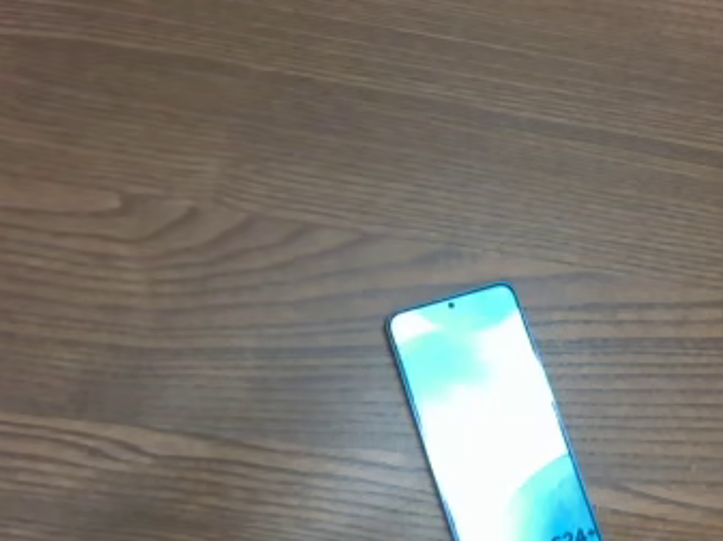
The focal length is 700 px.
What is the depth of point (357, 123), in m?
0.404
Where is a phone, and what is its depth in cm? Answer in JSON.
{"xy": [485, 413], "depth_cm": 37.5}
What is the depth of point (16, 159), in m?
0.368
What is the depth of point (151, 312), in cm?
36.4
